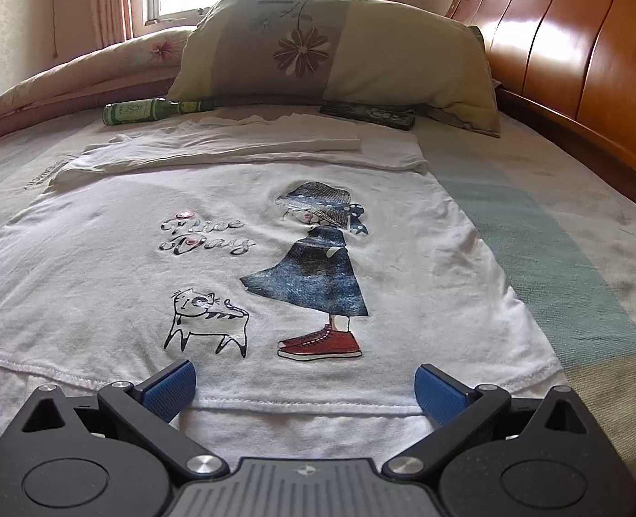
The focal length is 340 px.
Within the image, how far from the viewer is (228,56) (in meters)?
0.577

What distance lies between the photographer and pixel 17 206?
301 mm

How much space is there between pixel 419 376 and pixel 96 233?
25.8 centimetres

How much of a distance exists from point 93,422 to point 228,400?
71 mm

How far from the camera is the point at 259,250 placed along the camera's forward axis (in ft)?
0.737

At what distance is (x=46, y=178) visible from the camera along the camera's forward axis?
37.3 centimetres

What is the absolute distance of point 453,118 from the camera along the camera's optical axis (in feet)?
1.881

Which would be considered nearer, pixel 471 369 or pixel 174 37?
pixel 471 369

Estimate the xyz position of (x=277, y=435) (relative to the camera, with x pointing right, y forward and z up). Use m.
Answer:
(-0.016, 0.125, -0.071)

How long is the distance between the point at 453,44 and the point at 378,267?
23.57 inches

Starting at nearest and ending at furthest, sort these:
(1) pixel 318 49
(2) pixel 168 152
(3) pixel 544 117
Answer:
(2) pixel 168 152, (1) pixel 318 49, (3) pixel 544 117

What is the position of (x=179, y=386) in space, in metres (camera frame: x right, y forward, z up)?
(-0.052, 0.114, -0.047)

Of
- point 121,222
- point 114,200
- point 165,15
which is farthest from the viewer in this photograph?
point 165,15

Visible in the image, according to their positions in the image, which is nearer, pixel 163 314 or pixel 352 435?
pixel 352 435

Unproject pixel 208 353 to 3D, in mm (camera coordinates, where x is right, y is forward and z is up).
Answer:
(-53, 155, -46)

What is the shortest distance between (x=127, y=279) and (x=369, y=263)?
15.7cm

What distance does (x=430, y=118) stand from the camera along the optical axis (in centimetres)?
60.0

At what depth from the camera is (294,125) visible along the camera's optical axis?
1.517 ft

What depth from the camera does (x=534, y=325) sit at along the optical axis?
168mm

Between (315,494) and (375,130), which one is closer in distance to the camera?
(315,494)

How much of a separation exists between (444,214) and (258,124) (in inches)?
12.76

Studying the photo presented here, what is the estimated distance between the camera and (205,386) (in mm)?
140

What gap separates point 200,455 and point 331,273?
6.25 inches
